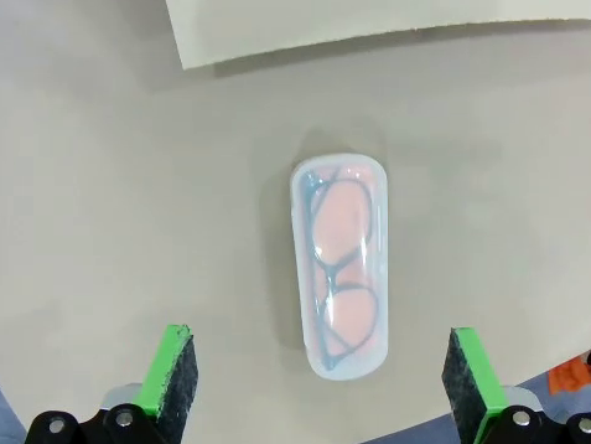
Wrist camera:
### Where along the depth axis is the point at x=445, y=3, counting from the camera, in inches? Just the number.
8.8

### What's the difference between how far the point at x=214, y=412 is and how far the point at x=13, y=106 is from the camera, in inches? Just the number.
3.8

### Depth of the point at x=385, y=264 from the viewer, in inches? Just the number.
12.6

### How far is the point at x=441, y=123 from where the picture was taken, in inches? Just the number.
11.5

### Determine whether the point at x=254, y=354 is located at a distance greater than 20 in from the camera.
no

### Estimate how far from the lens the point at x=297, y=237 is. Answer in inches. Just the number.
11.8

